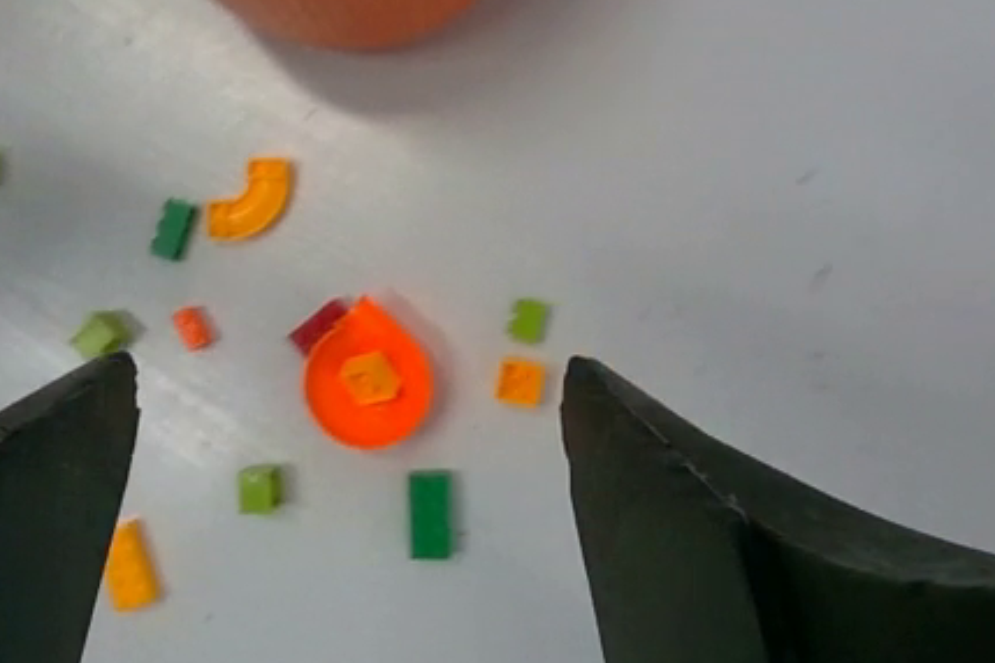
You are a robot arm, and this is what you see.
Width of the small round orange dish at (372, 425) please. 0.048m.
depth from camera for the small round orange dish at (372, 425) 0.336m.
